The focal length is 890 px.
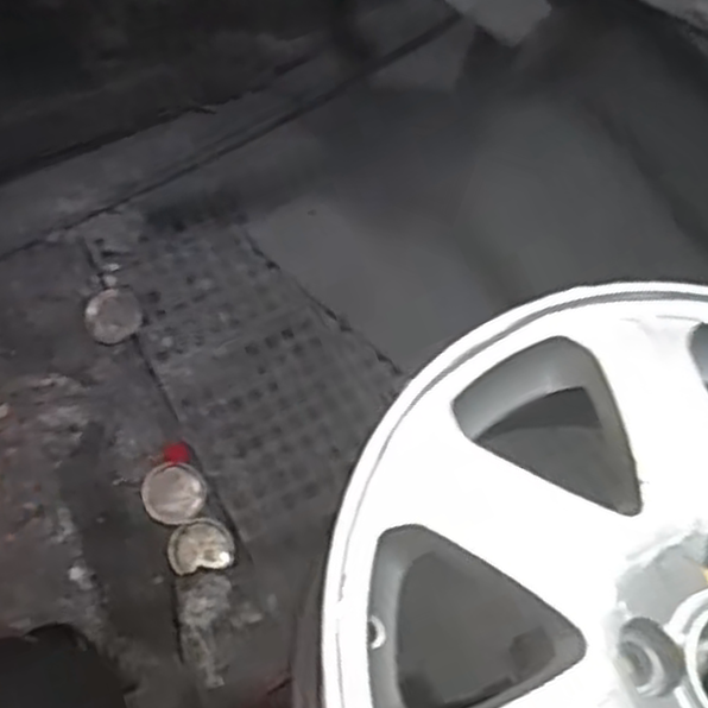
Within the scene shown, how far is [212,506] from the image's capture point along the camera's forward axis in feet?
4.755

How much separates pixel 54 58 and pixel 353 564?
3.803 ft

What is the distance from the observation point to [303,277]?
67.90 inches

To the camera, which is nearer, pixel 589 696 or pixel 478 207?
pixel 589 696

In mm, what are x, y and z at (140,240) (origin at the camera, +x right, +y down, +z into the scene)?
(-399, -212, 1609)

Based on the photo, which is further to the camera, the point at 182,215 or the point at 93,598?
the point at 182,215

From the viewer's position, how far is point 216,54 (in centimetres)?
156.9

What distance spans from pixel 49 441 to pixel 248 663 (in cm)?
47.0

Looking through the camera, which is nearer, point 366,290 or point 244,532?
point 244,532

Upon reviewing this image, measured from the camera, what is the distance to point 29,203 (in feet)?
5.070

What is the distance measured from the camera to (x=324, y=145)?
1702 mm

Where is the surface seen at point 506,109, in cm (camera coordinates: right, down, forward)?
(27.4, -45.4, 166.6)

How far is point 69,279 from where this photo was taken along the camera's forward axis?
155.6 cm

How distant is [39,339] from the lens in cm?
151.3

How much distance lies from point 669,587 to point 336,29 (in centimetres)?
148.5

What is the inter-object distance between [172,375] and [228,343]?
11.8 centimetres

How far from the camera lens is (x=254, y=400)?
1.550 metres

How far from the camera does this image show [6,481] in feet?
4.653

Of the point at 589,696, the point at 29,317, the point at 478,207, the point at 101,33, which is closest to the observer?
the point at 589,696

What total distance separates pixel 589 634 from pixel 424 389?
140 millimetres

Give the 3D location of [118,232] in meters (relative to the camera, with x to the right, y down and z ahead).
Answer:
(-0.444, -0.229, 1.614)

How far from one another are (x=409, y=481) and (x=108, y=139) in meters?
1.343

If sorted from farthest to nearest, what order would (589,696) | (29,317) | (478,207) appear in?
(478,207) > (29,317) > (589,696)
